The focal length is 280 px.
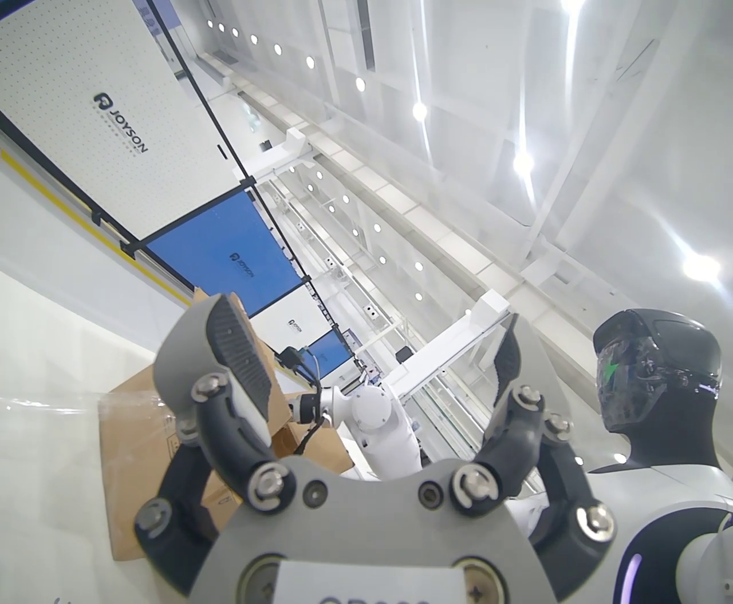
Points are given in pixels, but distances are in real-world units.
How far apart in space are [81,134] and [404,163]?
6115 mm

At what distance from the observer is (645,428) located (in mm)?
385

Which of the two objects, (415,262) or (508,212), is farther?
(415,262)

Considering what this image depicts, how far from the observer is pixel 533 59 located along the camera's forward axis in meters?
3.619

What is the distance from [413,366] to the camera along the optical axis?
6.648 meters

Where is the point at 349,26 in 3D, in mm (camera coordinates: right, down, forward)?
(-511, -5507, 5145)

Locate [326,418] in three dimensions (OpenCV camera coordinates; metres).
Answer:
(-0.087, 0.214, 0.495)

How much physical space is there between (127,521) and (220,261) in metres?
2.697

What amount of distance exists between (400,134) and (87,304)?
6629 millimetres

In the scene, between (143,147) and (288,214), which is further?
(288,214)

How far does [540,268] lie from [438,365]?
3.036m

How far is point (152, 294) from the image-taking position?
209.5cm

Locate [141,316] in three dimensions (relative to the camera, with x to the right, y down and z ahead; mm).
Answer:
(-1605, 98, 1814)

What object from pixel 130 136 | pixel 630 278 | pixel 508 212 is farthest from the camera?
pixel 508 212

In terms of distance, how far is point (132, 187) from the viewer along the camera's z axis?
1873 millimetres

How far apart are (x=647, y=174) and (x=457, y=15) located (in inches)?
143.41

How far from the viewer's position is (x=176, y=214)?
2151 mm

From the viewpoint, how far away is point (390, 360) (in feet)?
24.146

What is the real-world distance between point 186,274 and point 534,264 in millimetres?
5998

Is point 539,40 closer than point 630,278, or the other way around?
point 539,40

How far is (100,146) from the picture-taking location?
1624 mm

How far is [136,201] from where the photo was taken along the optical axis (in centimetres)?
194.0

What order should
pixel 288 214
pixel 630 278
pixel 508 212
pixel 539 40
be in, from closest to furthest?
pixel 539 40
pixel 630 278
pixel 508 212
pixel 288 214
